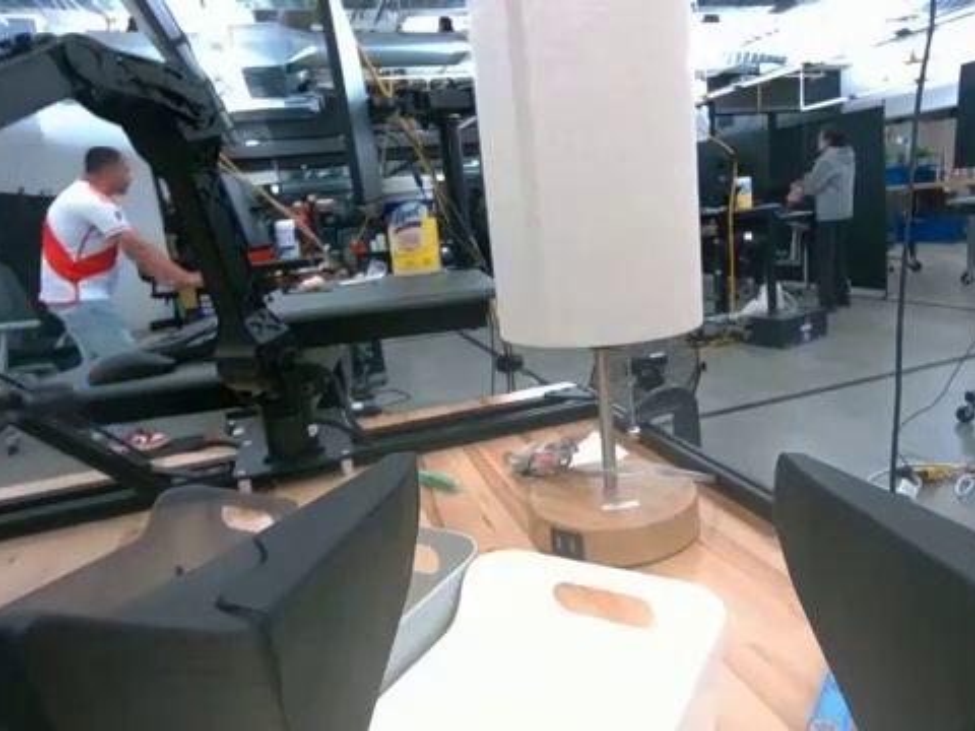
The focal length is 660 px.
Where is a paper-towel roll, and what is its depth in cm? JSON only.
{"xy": [581, 59], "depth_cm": 38.7}
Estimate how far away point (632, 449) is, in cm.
71.0
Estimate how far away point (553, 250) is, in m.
0.42
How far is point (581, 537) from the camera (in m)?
0.49
